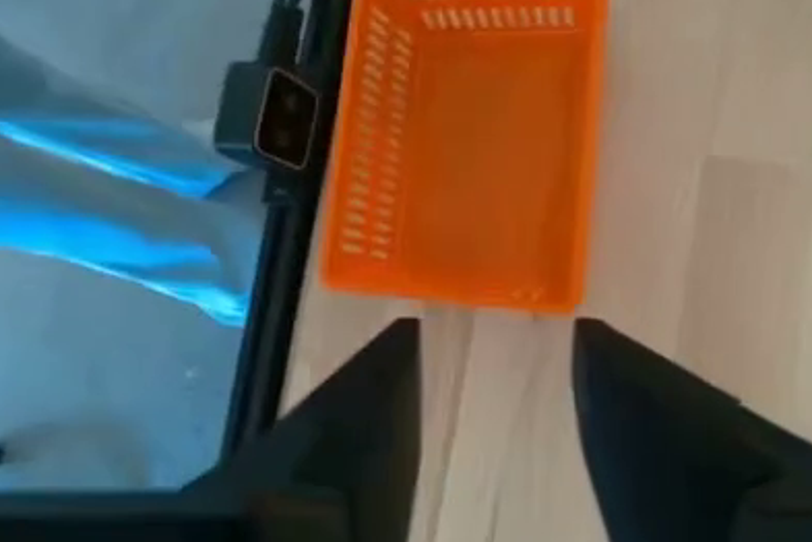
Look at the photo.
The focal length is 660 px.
- Vertical misalignment, gripper frame, to the basket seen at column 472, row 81: how much and which way in metres? Tell me briefly.
- The basket is 0.005 metres up.
